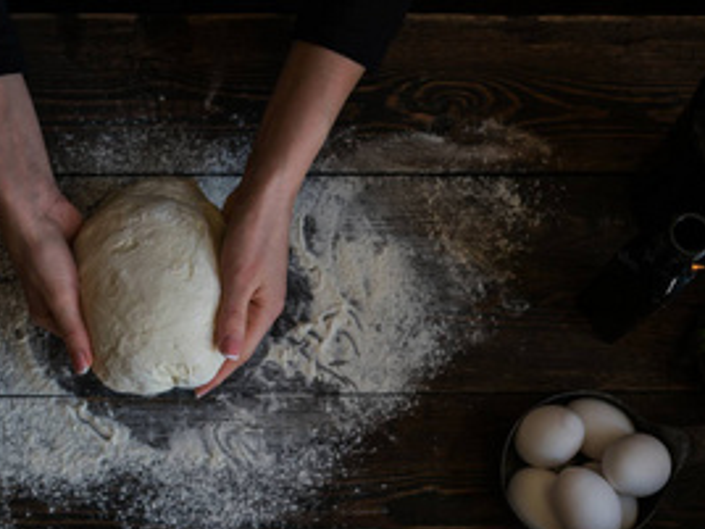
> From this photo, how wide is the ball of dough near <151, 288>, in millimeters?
About 97 mm
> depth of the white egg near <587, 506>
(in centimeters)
About 65.1 cm
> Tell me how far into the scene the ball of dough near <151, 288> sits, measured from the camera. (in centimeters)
About 65.8 cm
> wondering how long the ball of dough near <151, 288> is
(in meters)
About 0.147 m
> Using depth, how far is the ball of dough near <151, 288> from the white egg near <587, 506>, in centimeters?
About 33.3 cm
